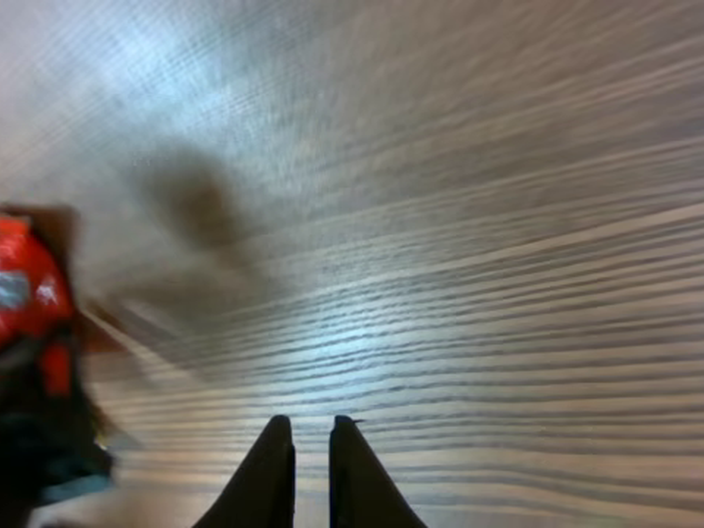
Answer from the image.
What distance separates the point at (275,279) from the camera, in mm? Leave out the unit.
225
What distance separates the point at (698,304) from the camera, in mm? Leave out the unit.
167
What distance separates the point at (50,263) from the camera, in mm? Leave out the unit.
275
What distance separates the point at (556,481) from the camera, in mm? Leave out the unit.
227
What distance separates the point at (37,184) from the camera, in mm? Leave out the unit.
250
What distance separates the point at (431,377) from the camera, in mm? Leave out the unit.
222
